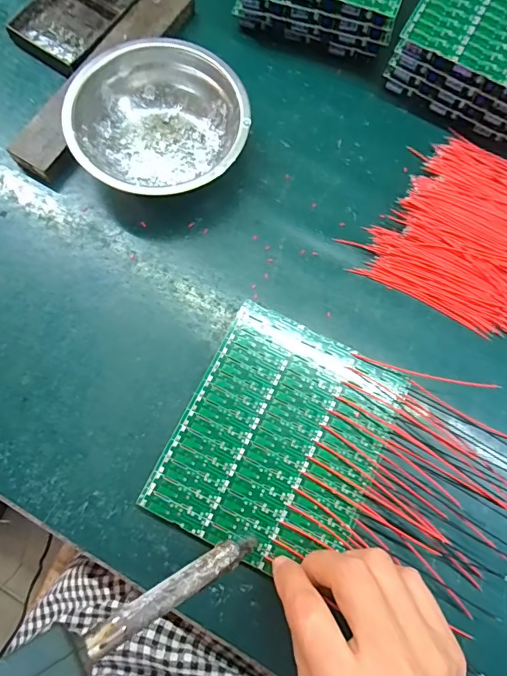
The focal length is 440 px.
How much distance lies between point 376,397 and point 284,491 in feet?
0.282

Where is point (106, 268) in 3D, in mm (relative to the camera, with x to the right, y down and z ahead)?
(-107, -51, 321)

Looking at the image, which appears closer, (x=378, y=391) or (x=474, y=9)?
(x=378, y=391)

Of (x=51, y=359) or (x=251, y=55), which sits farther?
(x=251, y=55)

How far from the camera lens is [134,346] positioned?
1.010 ft

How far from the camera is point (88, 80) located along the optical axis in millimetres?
319

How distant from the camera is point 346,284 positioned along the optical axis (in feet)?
1.072

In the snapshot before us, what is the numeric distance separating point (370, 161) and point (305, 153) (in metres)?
0.053

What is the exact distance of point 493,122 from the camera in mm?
348

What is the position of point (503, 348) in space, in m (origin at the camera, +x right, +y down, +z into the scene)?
(0.180, 0.008, 0.317)

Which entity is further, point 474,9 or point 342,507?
point 474,9

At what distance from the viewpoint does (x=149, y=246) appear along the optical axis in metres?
0.329

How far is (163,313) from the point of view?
0.314 metres

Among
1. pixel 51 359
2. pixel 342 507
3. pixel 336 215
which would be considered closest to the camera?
pixel 342 507

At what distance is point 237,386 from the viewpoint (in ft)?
0.957

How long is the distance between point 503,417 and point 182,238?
264mm

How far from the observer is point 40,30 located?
0.365 meters

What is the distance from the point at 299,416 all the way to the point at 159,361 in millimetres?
104

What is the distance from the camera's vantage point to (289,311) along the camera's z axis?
31.7cm

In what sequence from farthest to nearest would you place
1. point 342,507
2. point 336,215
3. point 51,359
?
point 336,215
point 51,359
point 342,507

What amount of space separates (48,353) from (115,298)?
0.194ft

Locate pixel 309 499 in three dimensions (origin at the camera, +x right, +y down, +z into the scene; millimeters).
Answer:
(35, 101, 274)

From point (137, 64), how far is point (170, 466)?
0.294 metres
